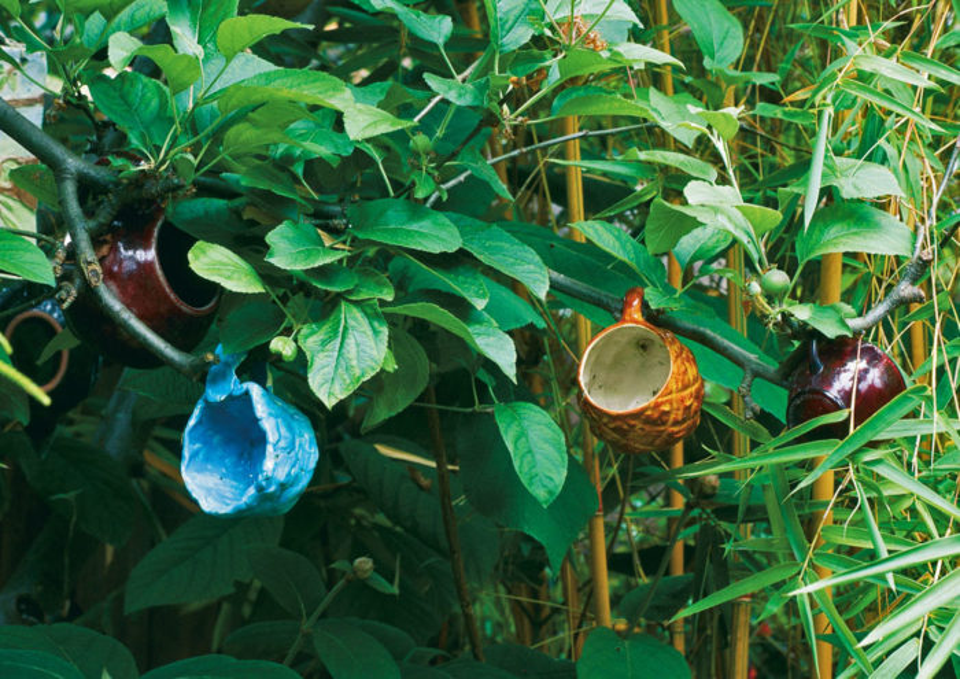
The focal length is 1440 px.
Looking at the picture, what's the actual width of the green leaf at (198, 561)? Round it. Tell me briefly.
Approximately 8 centimetres.

which is deeper the thin twig at (451, 527) or the blue glazed ornament
Tell me briefly.
the thin twig

How far into the scene is the yellow bamboo stalk at (589, 438), counting from the camera? Round it. Answer in a sentence.
It's 132 centimetres away.

